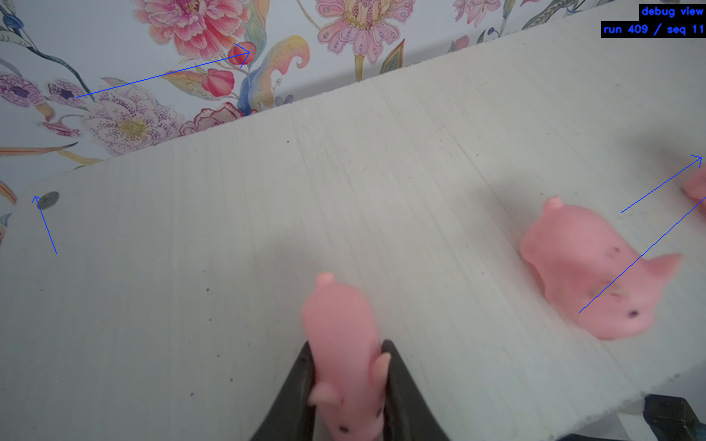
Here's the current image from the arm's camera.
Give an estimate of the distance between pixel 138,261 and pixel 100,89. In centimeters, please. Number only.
32.0
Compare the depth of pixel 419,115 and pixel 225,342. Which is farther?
pixel 419,115
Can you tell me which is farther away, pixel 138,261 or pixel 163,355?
pixel 138,261
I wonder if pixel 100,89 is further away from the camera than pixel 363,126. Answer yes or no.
yes
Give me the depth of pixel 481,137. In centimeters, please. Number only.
14.7
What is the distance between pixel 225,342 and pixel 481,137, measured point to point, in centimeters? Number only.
16.8
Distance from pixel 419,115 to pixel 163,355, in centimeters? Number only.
17.8
